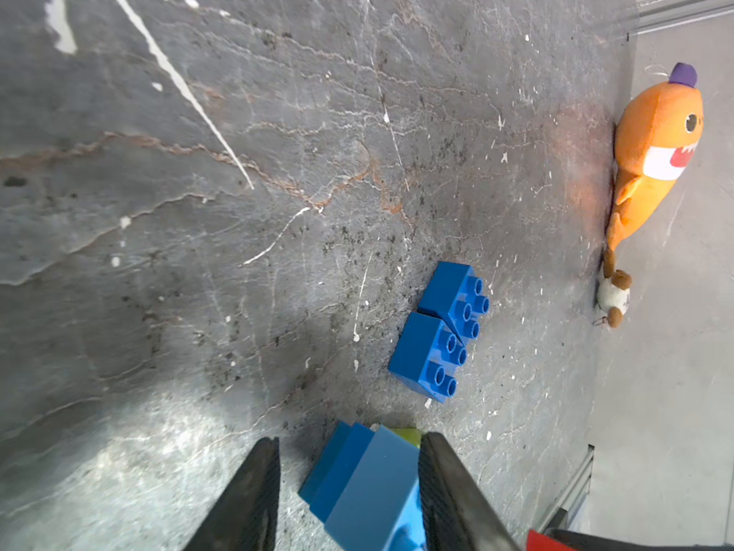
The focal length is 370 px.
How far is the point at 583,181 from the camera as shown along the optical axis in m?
0.45

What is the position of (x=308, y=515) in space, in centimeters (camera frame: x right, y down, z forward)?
(-2.5, 9.3, 15.8)

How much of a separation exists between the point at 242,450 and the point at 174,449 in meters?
0.03

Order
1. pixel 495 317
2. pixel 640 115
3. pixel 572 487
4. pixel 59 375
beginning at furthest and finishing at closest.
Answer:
1. pixel 572 487
2. pixel 640 115
3. pixel 495 317
4. pixel 59 375

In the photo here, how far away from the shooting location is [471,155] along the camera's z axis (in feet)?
0.74

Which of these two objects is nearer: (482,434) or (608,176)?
(482,434)

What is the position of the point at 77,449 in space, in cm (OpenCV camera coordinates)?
(-7.3, 4.1, 9.1)

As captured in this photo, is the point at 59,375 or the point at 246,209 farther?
the point at 246,209

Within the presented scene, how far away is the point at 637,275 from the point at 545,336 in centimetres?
39.5

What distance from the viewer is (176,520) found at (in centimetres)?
11.4

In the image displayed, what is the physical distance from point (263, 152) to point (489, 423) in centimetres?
27.0

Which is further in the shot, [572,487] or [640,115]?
[572,487]

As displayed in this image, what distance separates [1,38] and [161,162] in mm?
37

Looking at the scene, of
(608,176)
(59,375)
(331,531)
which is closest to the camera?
(59,375)

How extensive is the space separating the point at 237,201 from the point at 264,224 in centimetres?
1.2

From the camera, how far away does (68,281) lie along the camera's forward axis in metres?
0.08

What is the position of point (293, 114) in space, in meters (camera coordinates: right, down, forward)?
(-0.026, -0.053, 0.125)

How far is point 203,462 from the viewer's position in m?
0.12

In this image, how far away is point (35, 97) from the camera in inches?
2.94

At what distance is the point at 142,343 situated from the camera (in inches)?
3.90

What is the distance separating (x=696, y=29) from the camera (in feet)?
1.99

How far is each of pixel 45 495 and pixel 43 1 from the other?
0.11m

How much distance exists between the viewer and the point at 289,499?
0.488 feet
